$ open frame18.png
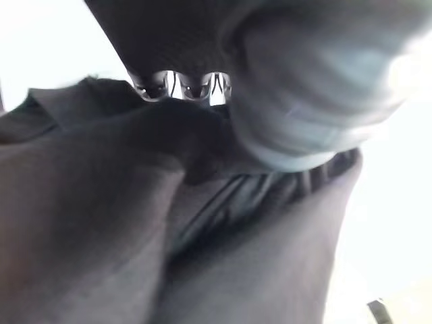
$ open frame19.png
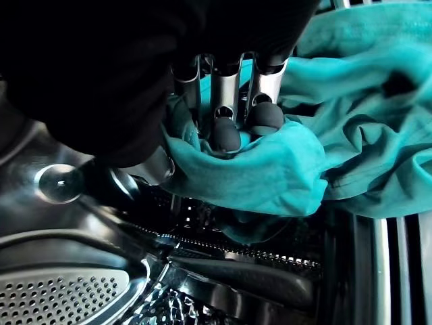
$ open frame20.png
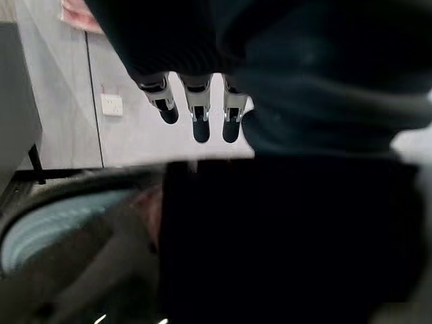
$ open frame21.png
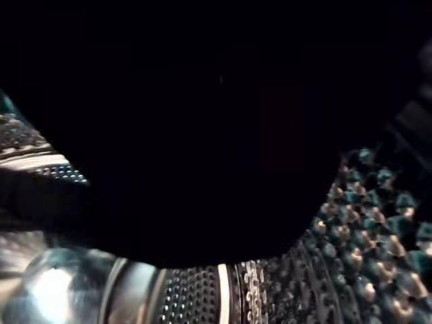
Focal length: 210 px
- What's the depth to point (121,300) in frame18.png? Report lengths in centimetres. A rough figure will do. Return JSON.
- {"result_cm": 6}
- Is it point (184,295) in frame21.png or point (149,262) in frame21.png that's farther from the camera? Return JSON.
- {"result": "point (184,295) in frame21.png"}
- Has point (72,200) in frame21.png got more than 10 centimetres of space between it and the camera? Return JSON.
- {"result": false}
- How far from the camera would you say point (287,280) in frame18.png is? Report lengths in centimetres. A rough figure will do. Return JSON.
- {"result_cm": 8}
